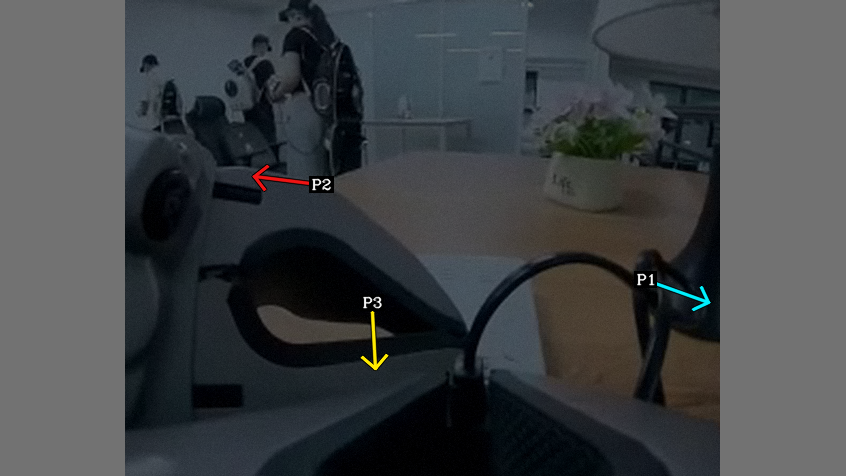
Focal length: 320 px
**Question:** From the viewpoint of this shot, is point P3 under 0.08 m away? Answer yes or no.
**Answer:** no

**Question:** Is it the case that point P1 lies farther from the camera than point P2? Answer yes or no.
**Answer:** yes

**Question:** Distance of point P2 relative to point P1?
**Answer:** 0.278 m

